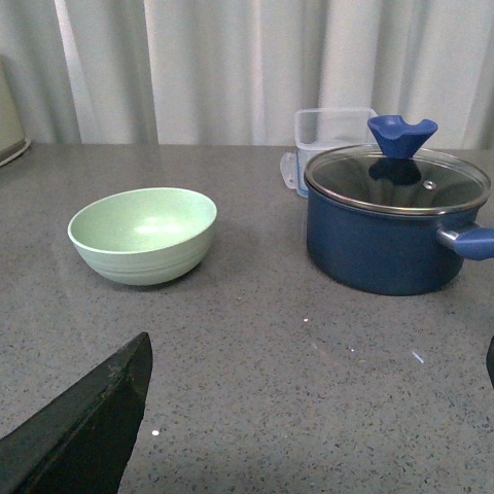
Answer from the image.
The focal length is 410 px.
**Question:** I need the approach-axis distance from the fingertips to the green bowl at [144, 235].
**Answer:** 30.3 centimetres

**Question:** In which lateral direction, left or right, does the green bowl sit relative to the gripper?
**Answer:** left

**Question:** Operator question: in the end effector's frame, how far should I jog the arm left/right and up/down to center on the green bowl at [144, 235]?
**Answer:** left: 14.8 centimetres, down: 13.0 centimetres

